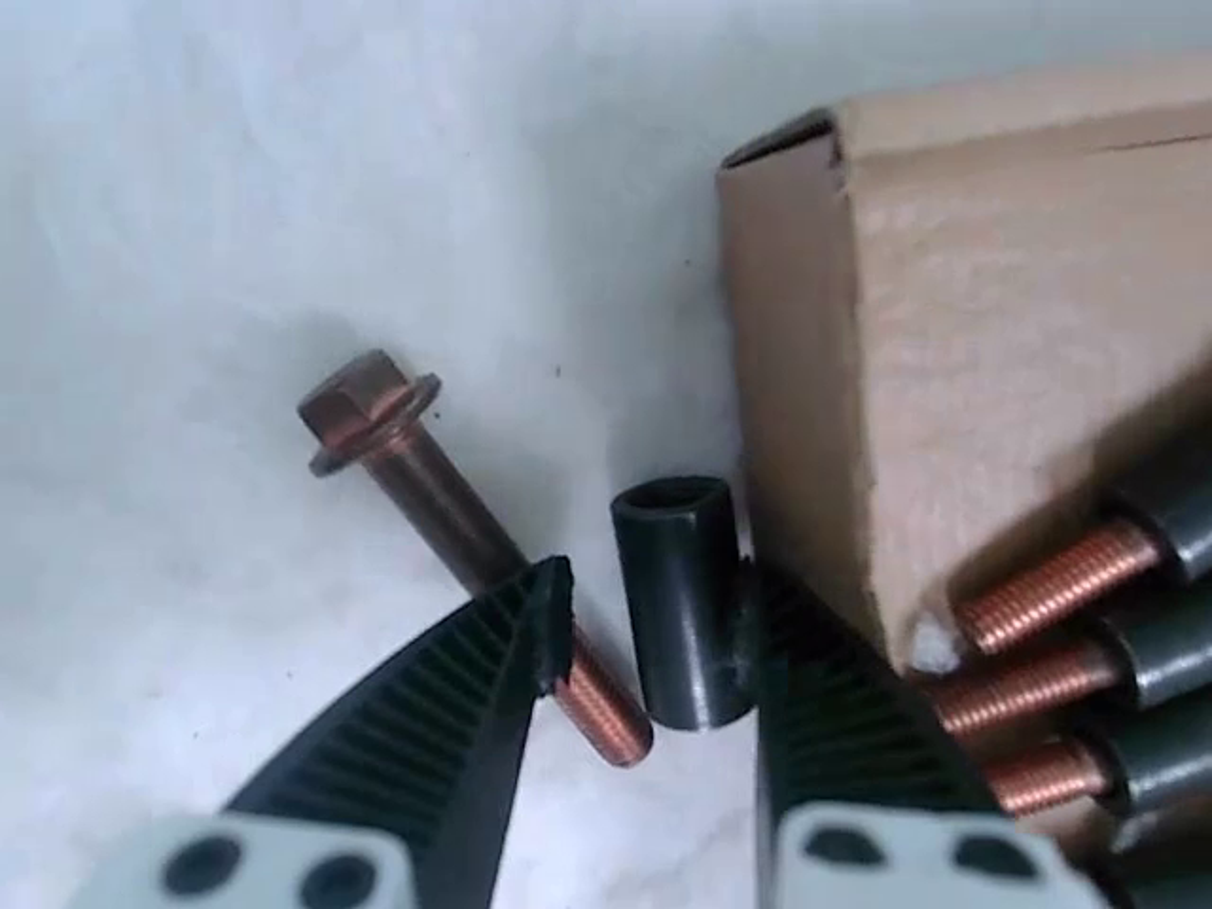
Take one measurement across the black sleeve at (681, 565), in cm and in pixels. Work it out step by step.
True size: about 4.3 cm
Endpoints: (666, 477), (710, 727)
Size in the image = sqrt((710 - 666)^2 + (727 - 477)^2) = 254 px
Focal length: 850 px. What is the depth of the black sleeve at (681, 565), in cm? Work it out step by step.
Depth = focal length * true size / size in the image = 850 * 4.3 / 254 = 14.4 cm
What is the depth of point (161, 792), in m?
0.149
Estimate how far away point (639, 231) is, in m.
0.134
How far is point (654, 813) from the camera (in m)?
0.169
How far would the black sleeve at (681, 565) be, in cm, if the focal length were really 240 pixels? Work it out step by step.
Depth = focal length * true size / size in the image = 240 * 4.3 / 254 = 4.1 cm
